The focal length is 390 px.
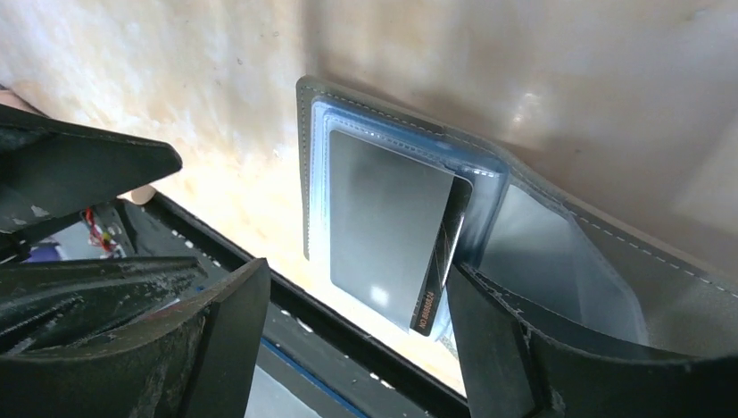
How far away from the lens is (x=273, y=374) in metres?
0.346

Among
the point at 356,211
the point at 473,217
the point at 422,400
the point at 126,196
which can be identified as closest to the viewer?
the point at 473,217

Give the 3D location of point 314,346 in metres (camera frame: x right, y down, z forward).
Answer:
(-0.039, 0.099, 0.276)

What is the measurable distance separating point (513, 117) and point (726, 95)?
1.80 inches

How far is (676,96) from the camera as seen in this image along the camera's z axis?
0.288 ft

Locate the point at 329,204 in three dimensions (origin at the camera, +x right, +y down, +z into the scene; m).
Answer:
(-0.016, -0.002, 0.159)

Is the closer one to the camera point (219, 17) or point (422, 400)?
point (219, 17)

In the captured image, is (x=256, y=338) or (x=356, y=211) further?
(x=356, y=211)

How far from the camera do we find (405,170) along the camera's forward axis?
0.127 metres

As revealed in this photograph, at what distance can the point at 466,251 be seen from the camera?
0.131 meters

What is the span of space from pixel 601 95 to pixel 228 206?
209mm

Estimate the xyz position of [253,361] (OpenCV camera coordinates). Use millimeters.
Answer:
(-38, 51, 127)

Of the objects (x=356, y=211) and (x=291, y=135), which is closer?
(x=356, y=211)

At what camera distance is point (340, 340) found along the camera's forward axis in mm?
258

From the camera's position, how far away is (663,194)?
3.92 inches

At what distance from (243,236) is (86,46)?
15.6 centimetres

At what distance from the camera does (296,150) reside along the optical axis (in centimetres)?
17.6

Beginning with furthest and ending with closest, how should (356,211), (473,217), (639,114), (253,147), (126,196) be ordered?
(126,196) → (253,147) → (356,211) → (473,217) → (639,114)

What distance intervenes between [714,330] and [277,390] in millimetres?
348

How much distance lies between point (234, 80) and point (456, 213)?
120 mm

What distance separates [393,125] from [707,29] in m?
0.077

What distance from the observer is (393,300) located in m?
0.165

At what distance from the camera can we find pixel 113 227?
0.387 m
